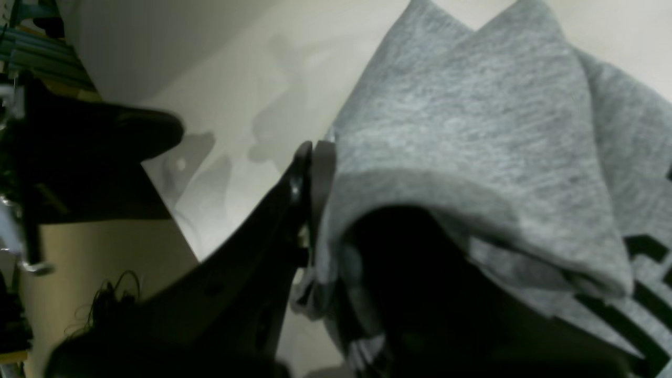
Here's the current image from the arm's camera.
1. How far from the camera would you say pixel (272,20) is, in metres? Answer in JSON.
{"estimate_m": 0.237}
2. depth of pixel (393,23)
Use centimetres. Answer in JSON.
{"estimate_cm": 18.1}
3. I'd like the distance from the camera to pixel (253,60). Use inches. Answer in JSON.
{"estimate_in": 9.7}
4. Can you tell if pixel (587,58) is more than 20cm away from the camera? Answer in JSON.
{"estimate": false}
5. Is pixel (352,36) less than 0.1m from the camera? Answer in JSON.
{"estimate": false}
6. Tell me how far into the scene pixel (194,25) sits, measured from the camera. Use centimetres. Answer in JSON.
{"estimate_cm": 29.3}
